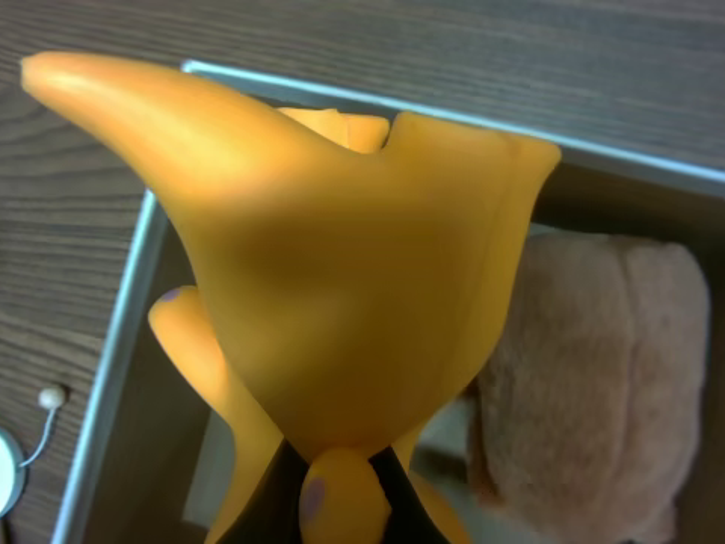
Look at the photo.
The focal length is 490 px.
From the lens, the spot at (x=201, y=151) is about 7.1 cm away.
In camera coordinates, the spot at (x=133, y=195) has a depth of 24.7 cm.
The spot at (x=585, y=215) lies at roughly 18.6 cm from the camera.
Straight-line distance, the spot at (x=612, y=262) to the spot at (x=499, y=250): 8.8 cm.
